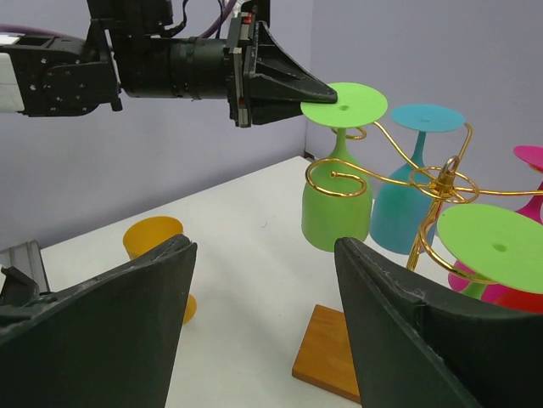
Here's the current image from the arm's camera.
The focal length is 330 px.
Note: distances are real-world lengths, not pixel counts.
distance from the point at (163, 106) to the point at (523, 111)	0.672 metres
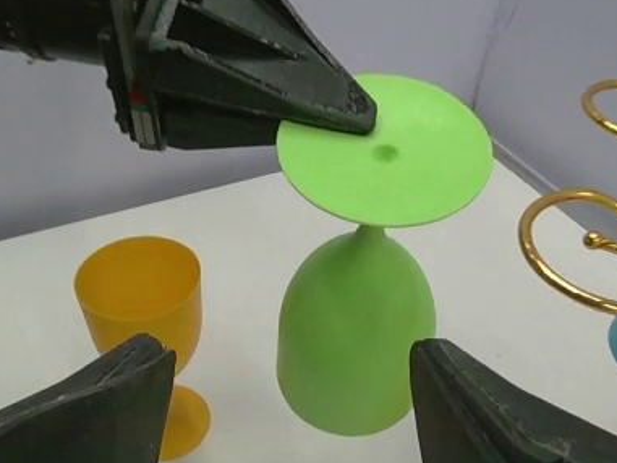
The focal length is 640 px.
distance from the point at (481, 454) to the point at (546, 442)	0.016 metres
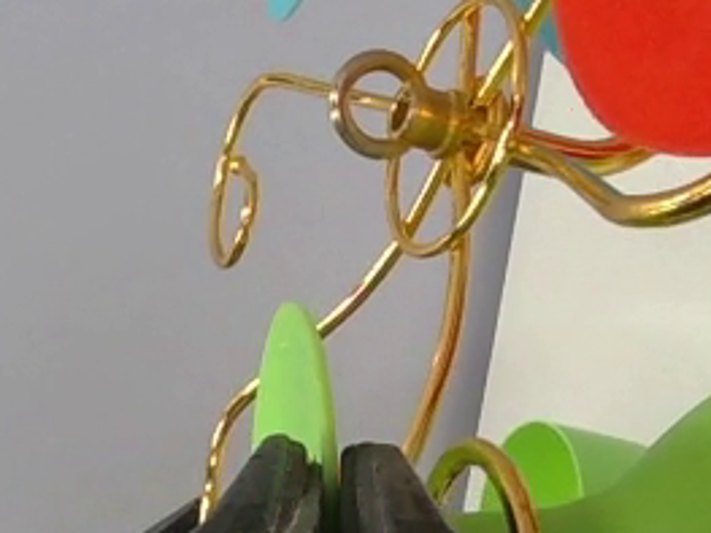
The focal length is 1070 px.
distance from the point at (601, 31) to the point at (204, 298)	0.695 metres
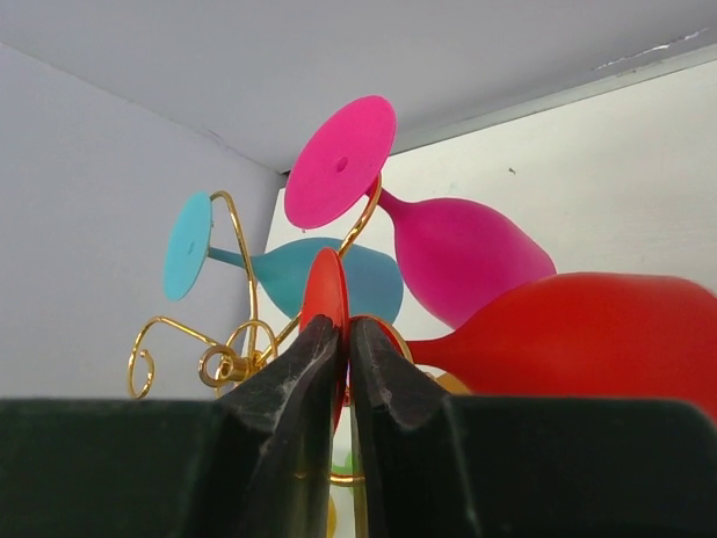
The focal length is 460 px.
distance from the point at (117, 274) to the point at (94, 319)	0.081 metres
